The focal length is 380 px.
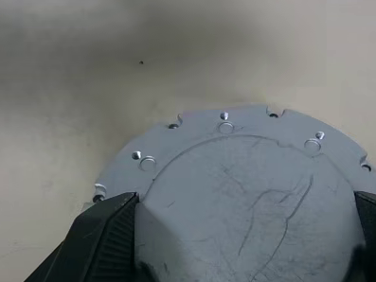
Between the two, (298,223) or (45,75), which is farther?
(45,75)

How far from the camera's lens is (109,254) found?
7.2cm

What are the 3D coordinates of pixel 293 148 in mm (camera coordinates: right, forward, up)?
(29, 102, -2)

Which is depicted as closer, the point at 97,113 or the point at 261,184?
the point at 261,184

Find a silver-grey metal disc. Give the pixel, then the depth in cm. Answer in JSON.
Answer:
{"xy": [248, 248], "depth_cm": 8.7}

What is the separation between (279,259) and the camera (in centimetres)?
8.5

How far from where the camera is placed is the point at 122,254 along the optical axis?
0.08 metres

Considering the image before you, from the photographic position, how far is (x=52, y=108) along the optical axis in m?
0.17

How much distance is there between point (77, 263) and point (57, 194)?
0.280 feet

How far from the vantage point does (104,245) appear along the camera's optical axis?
70mm

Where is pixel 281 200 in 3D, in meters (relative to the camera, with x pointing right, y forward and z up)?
(0.024, 0.093, -0.015)

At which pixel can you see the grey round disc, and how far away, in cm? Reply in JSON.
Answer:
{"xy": [248, 220], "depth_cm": 9.1}

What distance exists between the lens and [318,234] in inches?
3.46

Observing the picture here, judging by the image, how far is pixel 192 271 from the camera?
85 millimetres

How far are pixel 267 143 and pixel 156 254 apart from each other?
42 mm

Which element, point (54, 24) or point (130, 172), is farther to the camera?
point (54, 24)

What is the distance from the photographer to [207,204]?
9.4 cm

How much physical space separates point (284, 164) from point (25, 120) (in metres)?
0.12

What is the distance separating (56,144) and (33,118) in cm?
1.8
